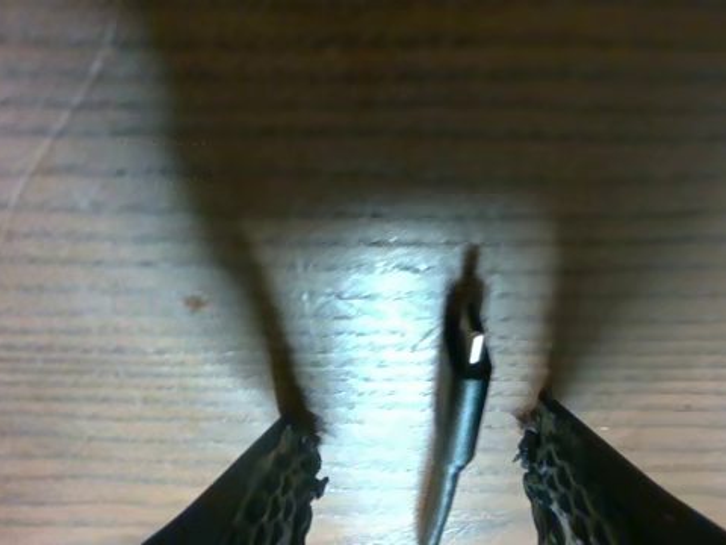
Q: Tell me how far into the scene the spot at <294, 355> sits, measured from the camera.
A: 0.082 m
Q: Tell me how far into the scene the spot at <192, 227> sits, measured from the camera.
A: 0.066 m
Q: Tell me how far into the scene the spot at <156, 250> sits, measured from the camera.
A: 0.068 m
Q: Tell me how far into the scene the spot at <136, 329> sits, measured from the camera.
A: 0.078 m
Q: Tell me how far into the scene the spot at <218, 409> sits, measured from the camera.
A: 0.091 m
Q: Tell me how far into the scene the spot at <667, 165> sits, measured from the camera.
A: 0.059 m
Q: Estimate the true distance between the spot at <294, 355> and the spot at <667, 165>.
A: 0.061 m
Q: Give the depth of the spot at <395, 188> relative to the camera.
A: 0.062 m
